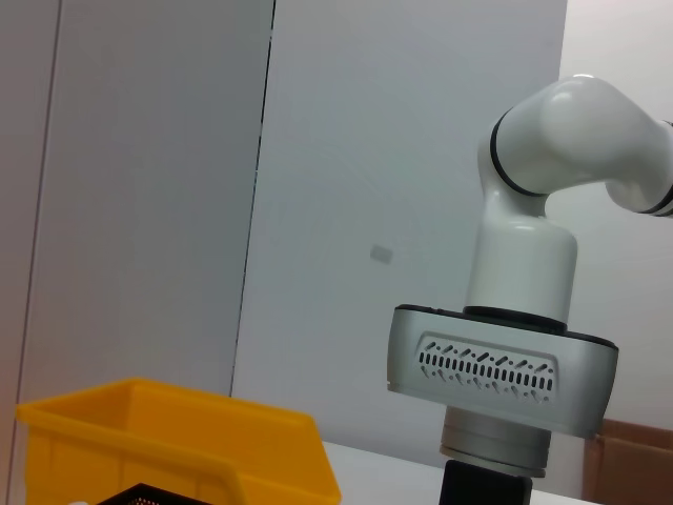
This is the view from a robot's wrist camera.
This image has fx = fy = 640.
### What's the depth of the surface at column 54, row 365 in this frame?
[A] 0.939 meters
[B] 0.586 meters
B

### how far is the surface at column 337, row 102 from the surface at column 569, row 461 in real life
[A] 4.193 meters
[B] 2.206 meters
B

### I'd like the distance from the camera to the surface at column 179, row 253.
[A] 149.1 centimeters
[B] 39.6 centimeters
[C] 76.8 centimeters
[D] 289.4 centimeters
C

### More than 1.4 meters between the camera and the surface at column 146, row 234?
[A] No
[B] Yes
A

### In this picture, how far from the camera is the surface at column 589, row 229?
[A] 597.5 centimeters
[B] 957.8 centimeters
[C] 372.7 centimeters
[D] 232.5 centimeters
D

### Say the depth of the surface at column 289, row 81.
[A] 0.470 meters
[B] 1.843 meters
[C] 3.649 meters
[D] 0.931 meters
D

